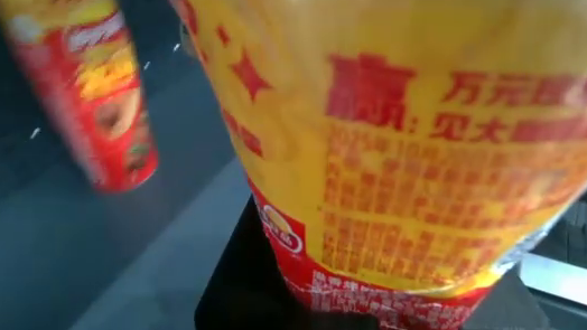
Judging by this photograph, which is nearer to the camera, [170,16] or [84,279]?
[84,279]

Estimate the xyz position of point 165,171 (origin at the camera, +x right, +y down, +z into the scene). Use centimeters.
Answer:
(-13.5, 0.7, 40.4)

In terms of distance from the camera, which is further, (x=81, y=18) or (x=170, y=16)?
(x=170, y=16)

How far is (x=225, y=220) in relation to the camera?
366 mm

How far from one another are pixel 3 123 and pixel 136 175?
4.74 inches

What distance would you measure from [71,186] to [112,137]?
0.079 m

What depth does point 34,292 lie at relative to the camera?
30.8 cm

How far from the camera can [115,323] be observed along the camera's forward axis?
0.294 meters

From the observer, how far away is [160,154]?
0.420m

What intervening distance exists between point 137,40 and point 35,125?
5.78 inches

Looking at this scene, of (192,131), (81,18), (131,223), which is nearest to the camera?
(81,18)

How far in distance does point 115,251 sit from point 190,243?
0.207ft

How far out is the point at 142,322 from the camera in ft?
0.969

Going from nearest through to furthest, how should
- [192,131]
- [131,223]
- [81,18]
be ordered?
[81,18] → [131,223] → [192,131]

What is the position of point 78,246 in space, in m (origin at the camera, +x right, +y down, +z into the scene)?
(-0.186, 0.071, 0.337)

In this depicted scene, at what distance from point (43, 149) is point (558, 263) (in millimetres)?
598

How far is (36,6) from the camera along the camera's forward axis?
258 mm

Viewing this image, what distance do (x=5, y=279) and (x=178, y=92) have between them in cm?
27.7

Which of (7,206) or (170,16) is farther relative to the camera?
(170,16)

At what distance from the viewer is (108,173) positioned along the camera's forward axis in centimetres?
37.0

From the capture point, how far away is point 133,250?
338 millimetres

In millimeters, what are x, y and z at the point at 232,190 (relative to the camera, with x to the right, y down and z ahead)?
(-63, 26, 392)

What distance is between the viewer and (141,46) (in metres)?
0.461
